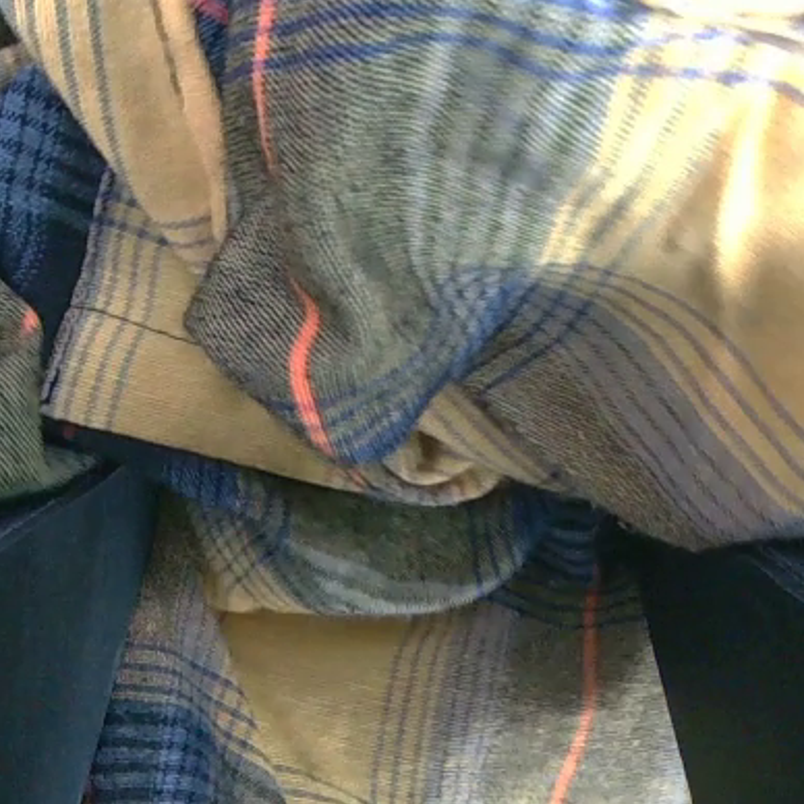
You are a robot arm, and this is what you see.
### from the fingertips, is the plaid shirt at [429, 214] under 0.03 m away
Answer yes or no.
no

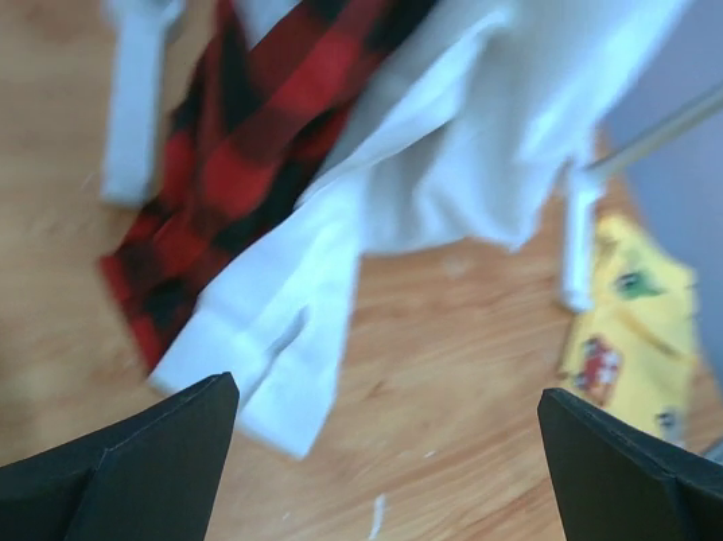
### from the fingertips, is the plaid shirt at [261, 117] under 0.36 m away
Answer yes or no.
yes

